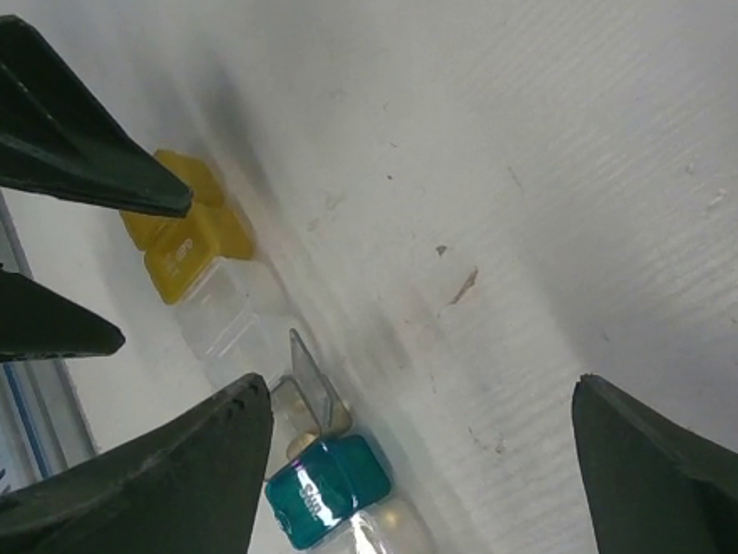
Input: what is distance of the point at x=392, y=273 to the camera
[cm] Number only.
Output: 24.4
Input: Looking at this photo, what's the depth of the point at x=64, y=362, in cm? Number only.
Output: 37.7
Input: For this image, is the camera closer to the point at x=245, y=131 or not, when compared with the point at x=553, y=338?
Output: Nope
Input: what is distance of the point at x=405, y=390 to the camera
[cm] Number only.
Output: 24.0
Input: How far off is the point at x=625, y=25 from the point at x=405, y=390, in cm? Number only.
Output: 14.2
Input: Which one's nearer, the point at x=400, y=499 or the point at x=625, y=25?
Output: point at x=625, y=25
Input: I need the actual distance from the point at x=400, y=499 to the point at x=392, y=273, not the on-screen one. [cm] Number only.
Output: 8.4
